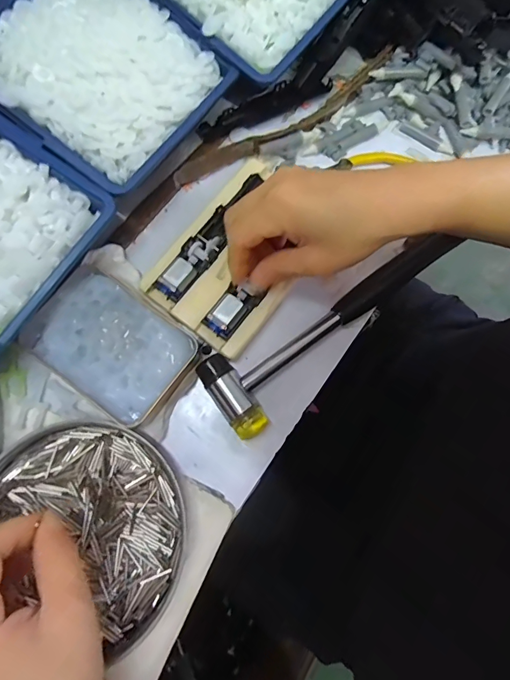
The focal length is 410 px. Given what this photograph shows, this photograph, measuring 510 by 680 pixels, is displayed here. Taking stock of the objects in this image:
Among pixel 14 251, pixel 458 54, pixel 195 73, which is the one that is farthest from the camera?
pixel 458 54

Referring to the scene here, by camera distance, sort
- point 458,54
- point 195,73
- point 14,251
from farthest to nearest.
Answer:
point 458,54, point 195,73, point 14,251

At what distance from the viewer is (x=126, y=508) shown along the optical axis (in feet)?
0.922

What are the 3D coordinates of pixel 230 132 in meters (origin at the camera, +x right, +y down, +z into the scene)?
(-0.021, -0.181, 0.340)

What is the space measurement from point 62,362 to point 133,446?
7.4 centimetres

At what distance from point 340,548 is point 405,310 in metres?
0.227

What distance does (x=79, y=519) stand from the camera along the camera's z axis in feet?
0.937

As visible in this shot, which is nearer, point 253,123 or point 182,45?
point 182,45

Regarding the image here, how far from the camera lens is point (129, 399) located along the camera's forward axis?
0.283m

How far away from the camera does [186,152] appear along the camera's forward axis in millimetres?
337

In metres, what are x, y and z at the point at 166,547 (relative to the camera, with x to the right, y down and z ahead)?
(-0.056, 0.129, 0.279)

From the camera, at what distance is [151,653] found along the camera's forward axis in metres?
0.282

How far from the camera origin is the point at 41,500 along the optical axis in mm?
282

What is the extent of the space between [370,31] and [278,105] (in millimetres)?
99

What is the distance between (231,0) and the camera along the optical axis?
28.3 cm

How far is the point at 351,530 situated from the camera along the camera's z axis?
39.2 cm

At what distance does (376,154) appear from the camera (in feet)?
1.094

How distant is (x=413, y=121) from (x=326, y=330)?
20.6 cm

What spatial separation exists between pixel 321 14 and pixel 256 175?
13.1 centimetres

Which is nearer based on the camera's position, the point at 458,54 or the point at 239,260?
the point at 239,260

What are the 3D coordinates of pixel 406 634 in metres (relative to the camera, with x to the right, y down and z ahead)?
(0.117, 0.225, 0.347)

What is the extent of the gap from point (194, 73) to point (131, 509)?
0.306 meters

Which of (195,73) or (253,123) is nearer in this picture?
(195,73)
